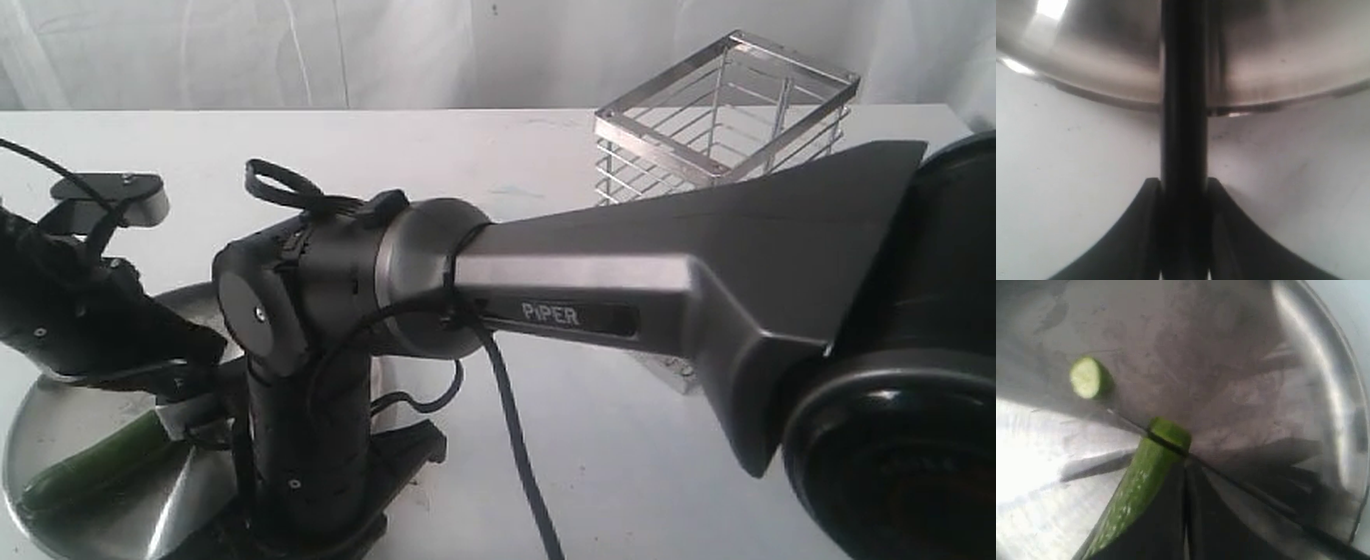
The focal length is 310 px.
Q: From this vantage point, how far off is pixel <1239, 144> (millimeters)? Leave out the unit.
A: 115
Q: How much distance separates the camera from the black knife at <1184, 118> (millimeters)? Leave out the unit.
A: 97
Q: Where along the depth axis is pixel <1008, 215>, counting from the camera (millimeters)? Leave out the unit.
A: 143
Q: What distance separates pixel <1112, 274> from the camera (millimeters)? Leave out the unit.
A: 68
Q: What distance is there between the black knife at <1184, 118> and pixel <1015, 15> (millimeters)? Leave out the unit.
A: 68
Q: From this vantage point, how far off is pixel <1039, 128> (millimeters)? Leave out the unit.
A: 124
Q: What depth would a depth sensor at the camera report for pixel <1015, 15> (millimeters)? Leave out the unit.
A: 104
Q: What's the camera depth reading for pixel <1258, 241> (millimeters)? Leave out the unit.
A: 81
